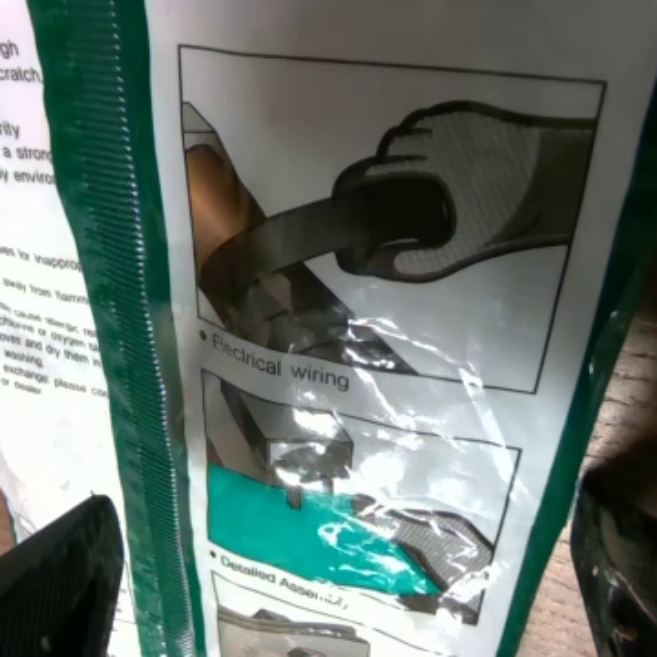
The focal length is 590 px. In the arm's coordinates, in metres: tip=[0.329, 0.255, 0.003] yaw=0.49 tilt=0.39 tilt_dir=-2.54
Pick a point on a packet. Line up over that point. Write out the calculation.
Packet: at (291, 216)
Spot straight below the gripper: (346, 528)
Offset right in the image ≈ -0.008 m
Offset up in the image ≈ 0.052 m
Image right, in the arm's axes = (cos(yaw), sin(yaw)) = (cos(0.49), sin(0.49)) = (0.882, 0.471)
Image up, in the arm's axes = (-sin(yaw), cos(yaw)) = (-0.471, 0.882)
Move = offset right × image right + offset up × image up = -0.008 × (0.882, 0.471) + 0.052 × (-0.471, 0.882) = (-0.032, 0.042) m
New position = tip + move = (0.329, 0.255) + (-0.032, 0.042) = (0.297, 0.297) m
Length of the move = √((-0.032)² + 0.042²) = 0.053 m
Already lined up (within 0.02 m)? 0.053 ≥ 0.02, so no
